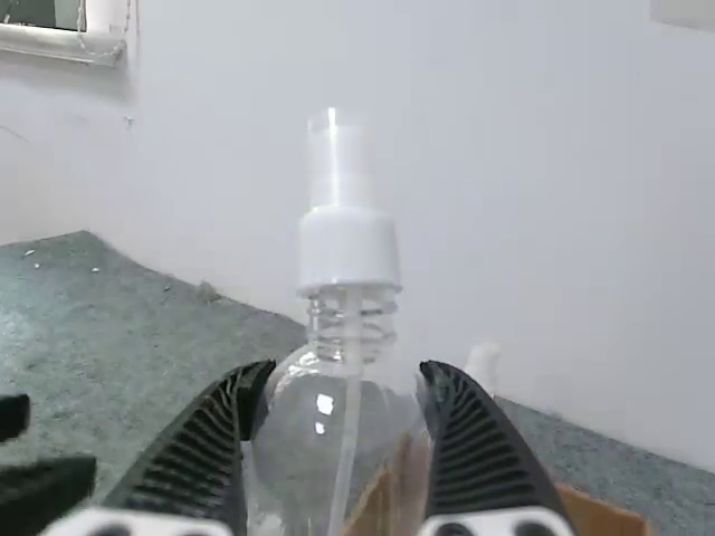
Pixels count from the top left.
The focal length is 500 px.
Determine whether the shoulder at x=335, y=448 is located at a distance greater than 220mm from the camera.
(a) No (b) Yes
a
Is the distance from the camera to the surface at x=329, y=404 smaller than the distance from the camera to the surface at x=420, y=353?
(a) Yes (b) No
a
Report the depth value at the surface at x=507, y=232.
(a) 467mm (b) 103mm (c) 282mm (d) 170mm
a
How far off is the surface at x=124, y=274 from whoever took this picture?
(a) 411mm (b) 647mm
b
